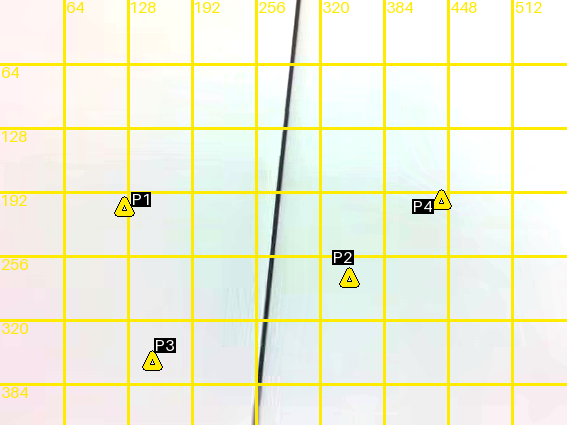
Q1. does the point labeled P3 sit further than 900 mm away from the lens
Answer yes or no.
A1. no

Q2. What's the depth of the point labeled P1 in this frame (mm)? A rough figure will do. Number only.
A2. 391

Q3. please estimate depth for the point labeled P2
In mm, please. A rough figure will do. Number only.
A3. 428

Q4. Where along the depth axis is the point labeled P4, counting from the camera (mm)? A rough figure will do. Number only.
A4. 442

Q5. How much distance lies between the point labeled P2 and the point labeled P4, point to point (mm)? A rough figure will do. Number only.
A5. 96

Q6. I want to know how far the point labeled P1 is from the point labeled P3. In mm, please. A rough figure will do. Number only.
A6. 111

